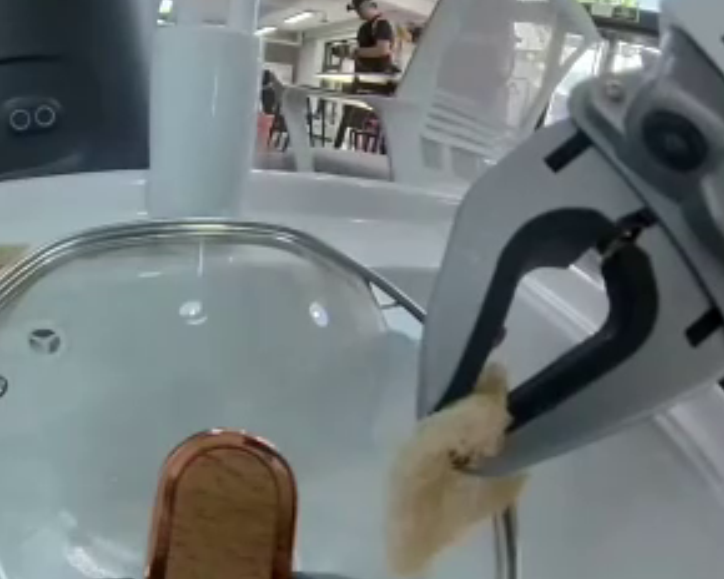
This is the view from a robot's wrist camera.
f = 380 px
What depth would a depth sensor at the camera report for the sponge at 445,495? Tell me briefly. It's 12.8 cm away.
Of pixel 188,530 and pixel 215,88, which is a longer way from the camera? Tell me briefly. Pixel 215,88 lies farther out.
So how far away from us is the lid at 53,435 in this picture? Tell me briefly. 16.3 cm.
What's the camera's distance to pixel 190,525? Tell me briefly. Roughly 7.3 cm from the viewpoint.
